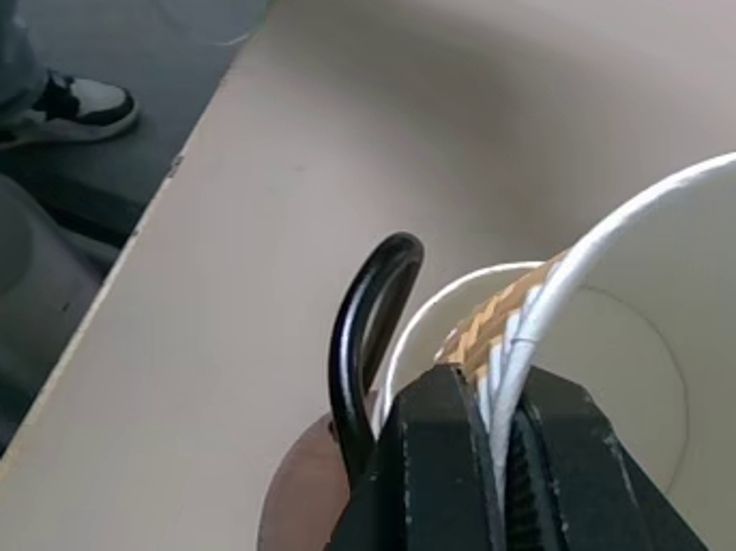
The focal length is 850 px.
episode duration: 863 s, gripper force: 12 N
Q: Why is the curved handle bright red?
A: The curved handle is actually black, not red.
Q: Say whether the spot at column 681, row 26 is located less than 30 centimetres from the camera that shot this.
A: no
Q: Which has the lower depth value, the shoe at column 56, row 110 or the spot at column 492, row 367?
A: the spot at column 492, row 367
Q: Which is further into the scene, the spot at column 593, row 522 or the spot at column 352, row 206?
A: the spot at column 352, row 206
Q: I'd like the distance from the camera to the spot at column 217, row 543. Round it. Say it as you would aloud.
A: twenty-five centimetres
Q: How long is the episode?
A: 863 s
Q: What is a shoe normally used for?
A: Protecting the foot while walking
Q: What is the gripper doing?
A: It is gripping the rim of a white, cup-like container over the table.
